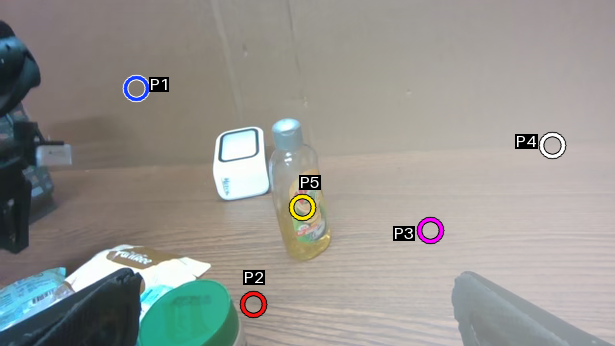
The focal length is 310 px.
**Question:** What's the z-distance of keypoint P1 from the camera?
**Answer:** Along the camera's viewing axis, keypoint P1 is 684 mm out.

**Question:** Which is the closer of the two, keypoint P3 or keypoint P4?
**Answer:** Depth-wise, of keypoint P3 and keypoint P4, the nearer is keypoint P3.

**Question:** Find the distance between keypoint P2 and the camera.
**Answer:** From where the picture was taken, keypoint P2 is about 324 mm away.

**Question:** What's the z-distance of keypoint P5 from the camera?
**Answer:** In camera coordinates, keypoint P5 has a depth of 344 mm.

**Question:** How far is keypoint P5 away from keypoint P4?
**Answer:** Measured in 3D, the distance from keypoint P5 to keypoint P4 is 469 mm.

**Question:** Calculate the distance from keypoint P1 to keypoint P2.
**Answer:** A straight line from keypoint P1 to keypoint P2 would be 577 mm long.

